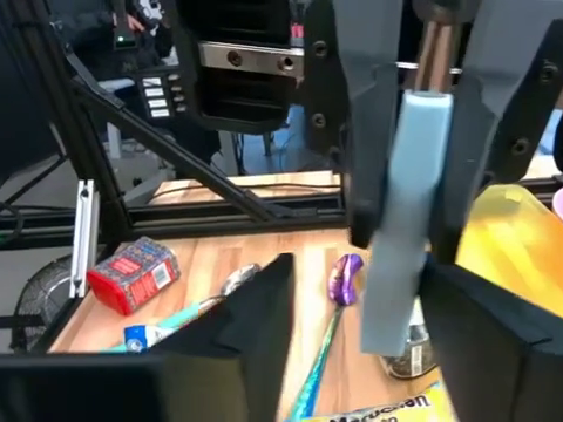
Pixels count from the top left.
(1) Give the horizontal direction the packet at pixel (427, 406) has to move in to be centred in the image.
Solution: left
(2) Would the small jar at pixel (408, 367) have to shift to the right or to the left to be centred horizontally in the shot?
Solution: left
